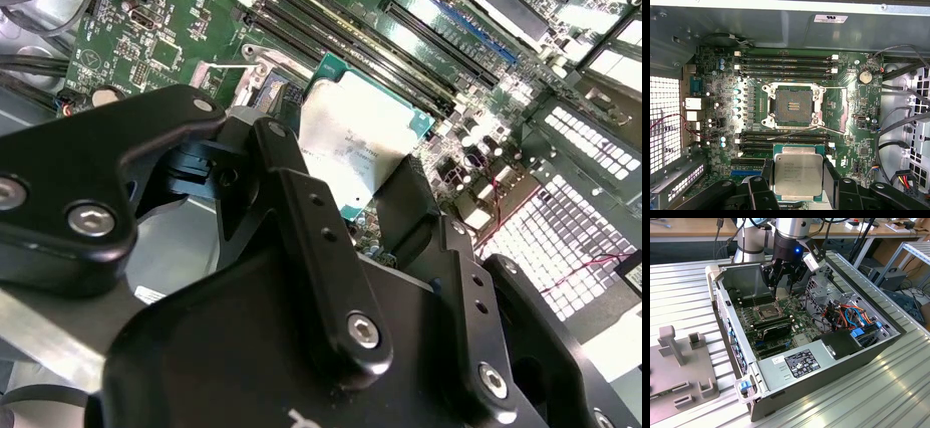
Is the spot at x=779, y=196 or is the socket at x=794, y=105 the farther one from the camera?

socket at x=794, y=105

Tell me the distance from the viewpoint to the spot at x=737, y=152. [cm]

27.8

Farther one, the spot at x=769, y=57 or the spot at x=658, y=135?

spot at x=769, y=57

